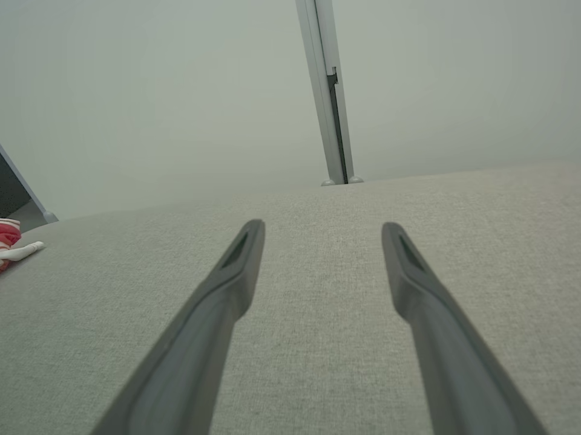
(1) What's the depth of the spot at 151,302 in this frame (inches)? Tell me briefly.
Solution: 11.8 inches or so.
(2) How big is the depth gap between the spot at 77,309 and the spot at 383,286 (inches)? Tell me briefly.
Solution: Close to 3.2 inches.
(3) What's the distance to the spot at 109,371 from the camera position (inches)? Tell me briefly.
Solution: About 9.6 inches from the camera.
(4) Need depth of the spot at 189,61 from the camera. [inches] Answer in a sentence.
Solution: It's about 26.6 inches away.
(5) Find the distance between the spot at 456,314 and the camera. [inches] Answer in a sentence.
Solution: I'd estimate 2.6 inches.
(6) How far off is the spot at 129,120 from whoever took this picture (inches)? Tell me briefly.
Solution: Roughly 31.4 inches.
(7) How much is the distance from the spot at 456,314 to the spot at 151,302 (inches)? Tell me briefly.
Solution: Looks like 11.6 inches.
